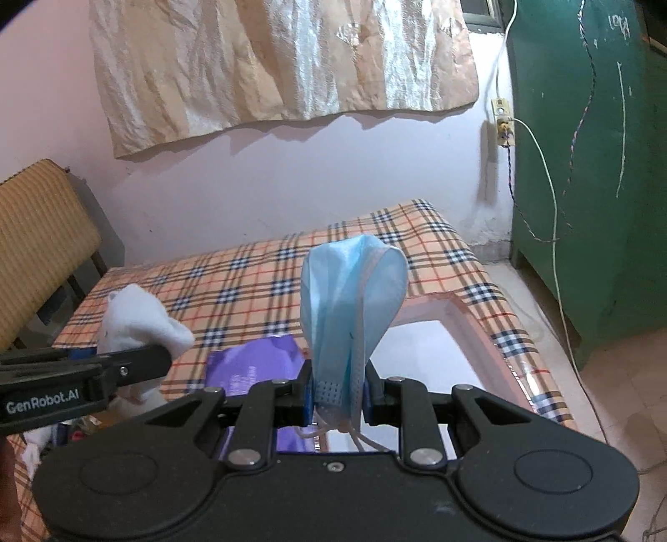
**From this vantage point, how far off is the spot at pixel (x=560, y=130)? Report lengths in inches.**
Looks like 22.9 in.

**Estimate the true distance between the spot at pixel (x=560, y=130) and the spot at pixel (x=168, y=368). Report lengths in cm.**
Roughly 94.5 cm.

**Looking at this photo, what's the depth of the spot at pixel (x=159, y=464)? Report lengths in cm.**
Depth: 4.8 cm.

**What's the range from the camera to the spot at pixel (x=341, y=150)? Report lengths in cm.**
Maybe 93.1 cm.

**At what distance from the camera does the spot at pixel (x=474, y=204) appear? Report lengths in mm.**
Roughly 1026 mm from the viewpoint.

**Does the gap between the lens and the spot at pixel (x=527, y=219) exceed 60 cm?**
yep

